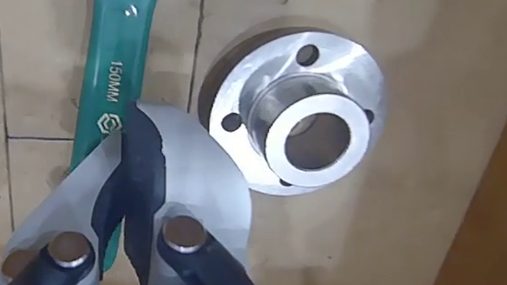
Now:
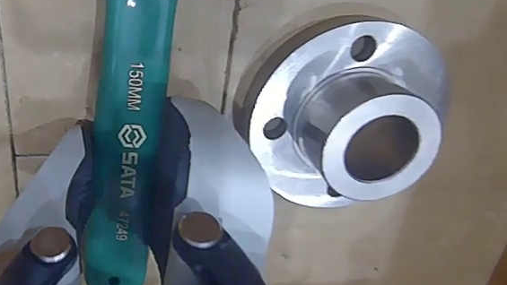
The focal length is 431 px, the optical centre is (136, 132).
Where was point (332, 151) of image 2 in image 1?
moved
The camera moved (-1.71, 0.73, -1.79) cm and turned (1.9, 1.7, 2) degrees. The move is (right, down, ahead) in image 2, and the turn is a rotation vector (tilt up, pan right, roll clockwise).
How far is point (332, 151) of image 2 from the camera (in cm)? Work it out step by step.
Same point in image 1: it moved, so can't triangulate
Estimated depth ≈ 12.1 cm
